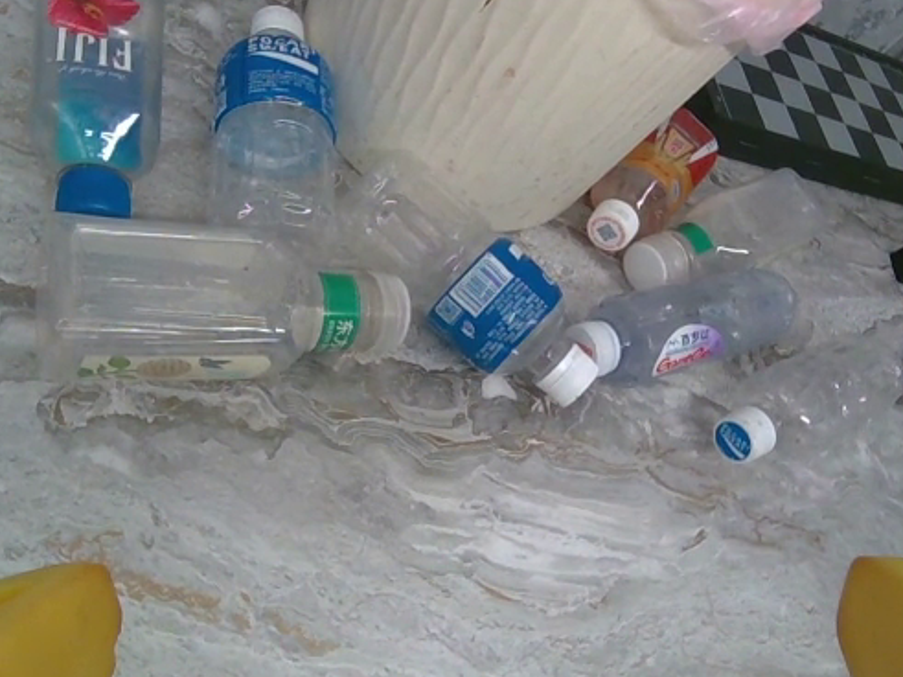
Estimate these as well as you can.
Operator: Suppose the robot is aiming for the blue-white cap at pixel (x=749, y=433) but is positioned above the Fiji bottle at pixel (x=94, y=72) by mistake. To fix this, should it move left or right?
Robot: right
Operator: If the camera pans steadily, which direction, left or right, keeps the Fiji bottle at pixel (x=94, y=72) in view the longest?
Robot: left
